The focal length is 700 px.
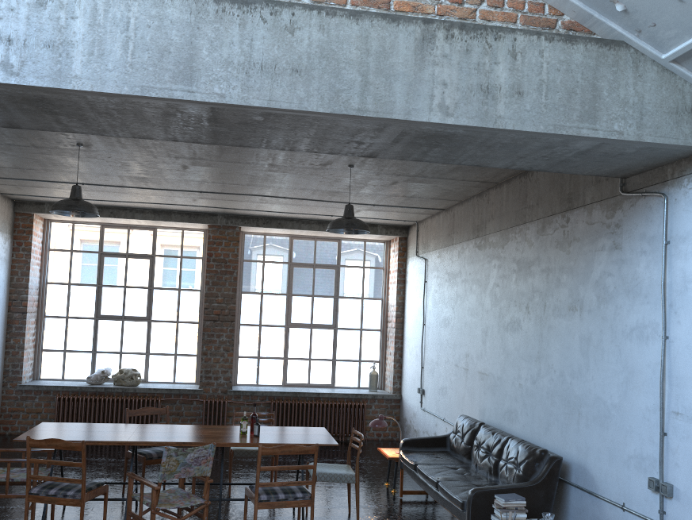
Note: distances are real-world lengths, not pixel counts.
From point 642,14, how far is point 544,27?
0.61 m

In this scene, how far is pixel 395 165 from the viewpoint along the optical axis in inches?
311

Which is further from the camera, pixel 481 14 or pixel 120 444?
pixel 120 444

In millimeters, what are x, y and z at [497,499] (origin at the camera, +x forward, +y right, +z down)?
(5843, 1266, 2002)

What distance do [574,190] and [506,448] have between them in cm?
263

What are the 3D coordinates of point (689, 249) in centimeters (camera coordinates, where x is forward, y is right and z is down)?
(496, 242, -7)

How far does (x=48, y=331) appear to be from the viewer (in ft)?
41.2

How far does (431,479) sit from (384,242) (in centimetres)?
699

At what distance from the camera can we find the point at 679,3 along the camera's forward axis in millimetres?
4168

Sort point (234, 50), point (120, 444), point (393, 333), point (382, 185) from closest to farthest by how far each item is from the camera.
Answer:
point (234, 50)
point (120, 444)
point (382, 185)
point (393, 333)

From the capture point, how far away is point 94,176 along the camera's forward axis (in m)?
9.36

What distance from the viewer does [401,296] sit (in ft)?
42.3

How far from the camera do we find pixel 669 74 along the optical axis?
474 cm

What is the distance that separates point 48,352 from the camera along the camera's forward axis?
1255 centimetres

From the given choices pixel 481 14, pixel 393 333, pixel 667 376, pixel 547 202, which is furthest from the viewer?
pixel 393 333

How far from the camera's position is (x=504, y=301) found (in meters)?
8.22

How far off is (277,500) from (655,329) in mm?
3593

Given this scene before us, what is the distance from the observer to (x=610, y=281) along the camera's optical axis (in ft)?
19.5

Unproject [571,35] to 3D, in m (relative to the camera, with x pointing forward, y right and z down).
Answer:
(4.64, 1.48, -1.47)

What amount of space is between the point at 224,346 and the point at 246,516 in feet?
18.9

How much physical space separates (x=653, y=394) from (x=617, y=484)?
0.91m

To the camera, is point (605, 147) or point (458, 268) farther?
point (458, 268)

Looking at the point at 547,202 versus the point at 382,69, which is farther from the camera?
the point at 547,202
